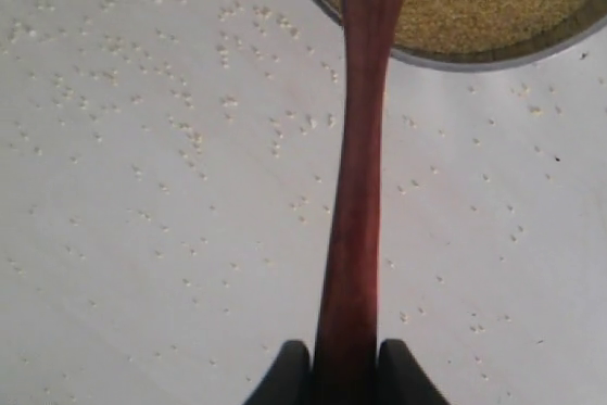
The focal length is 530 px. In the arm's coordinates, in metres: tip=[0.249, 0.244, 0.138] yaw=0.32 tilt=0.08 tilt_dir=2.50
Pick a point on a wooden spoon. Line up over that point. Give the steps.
Wooden spoon: at (343, 375)
Going straight down, the gripper lands at: (342, 379)
Gap right in the picture ≈ 0.000 m
Gap up in the picture ≈ 0.009 m
Picture right, in the arm's axes = (cos(yaw), sin(yaw)) = (cos(0.32), sin(0.32)) = (0.949, 0.315)
Picture up, in the arm's axes = (-sin(yaw), cos(yaw)) = (-0.315, 0.949)
Move = gap right * picture right + gap up * picture up = 0.000 * (0.949, 0.315) + 0.009 * (-0.315, 0.949) = (-0.003, 0.009) m
Target = tip + move = (0.249, 0.244) + (-0.003, 0.009) = (0.246, 0.253) m
Distance to move = sqrt((-0.003)^2 + 0.009^2) = 0.009 m
Lined up to begin with (within 0.02 m)? 0.009 < 0.02, so yes
